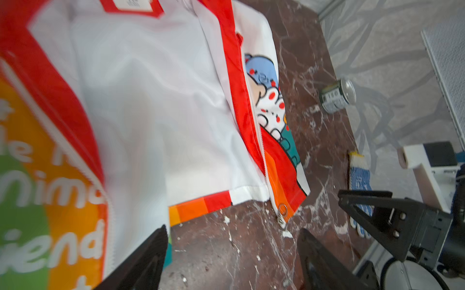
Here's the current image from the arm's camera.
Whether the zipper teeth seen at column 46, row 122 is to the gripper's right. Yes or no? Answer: no
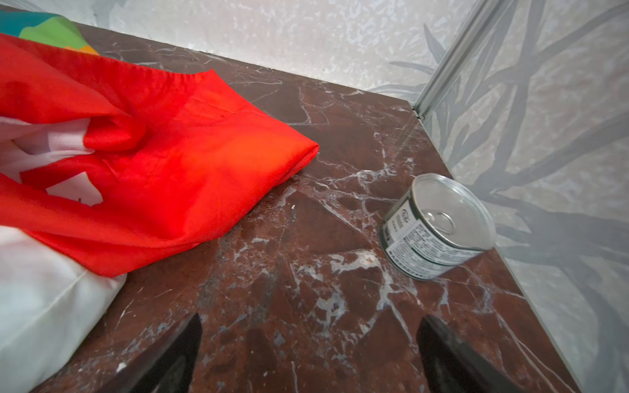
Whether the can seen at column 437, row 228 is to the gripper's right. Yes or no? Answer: yes
